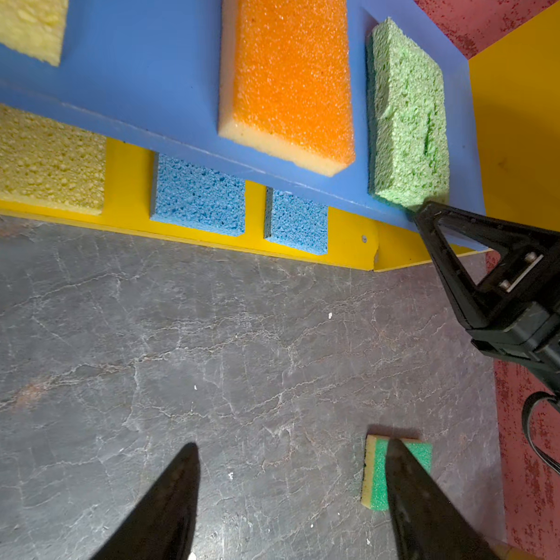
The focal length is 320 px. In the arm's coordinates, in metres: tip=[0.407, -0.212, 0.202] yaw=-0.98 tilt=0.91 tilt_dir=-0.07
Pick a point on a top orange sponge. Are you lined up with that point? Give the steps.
Top orange sponge: at (285, 96)
Spot straight below the gripper: (139, 390)
Error right in the image ~ 0.011 m
Error up in the image ~ 0.136 m
Image right, in the arm's axes = (cos(yaw), sin(yaw)) = (cos(-0.98), sin(-0.98)) = (0.557, -0.830)
Image up, in the arm's axes = (-sin(yaw), cos(yaw)) = (0.830, 0.557)
Move = error right * image right + error up * image up = 0.011 * (0.557, -0.830) + 0.136 * (0.830, 0.557) = (0.119, 0.067) m
Goal = tip + move = (0.407, -0.212) + (0.119, 0.067) = (0.526, -0.145) m
Distance to move = sqrt(0.119**2 + 0.067**2) = 0.137 m
Lined up (within 0.02 m)? 0.137 >= 0.02, so no
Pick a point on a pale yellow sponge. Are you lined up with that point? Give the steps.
Pale yellow sponge: at (17, 156)
Spot straight below the gripper: (139, 390)
Error right in the image ~ -0.088 m
Error up in the image ~ 0.136 m
Image right, in the arm's axes = (cos(yaw), sin(yaw)) = (cos(-0.98), sin(-0.98)) = (0.557, -0.830)
Image up, in the arm's axes = (-sin(yaw), cos(yaw)) = (0.830, 0.557)
Move = error right * image right + error up * image up = -0.088 * (0.557, -0.830) + 0.136 * (0.830, 0.557) = (0.064, 0.149) m
Goal = tip + move = (0.407, -0.212) + (0.064, 0.149) = (0.471, -0.063) m
Distance to move = sqrt(0.064**2 + 0.149**2) = 0.162 m
Lined up (within 0.02 m)? 0.162 >= 0.02, so no
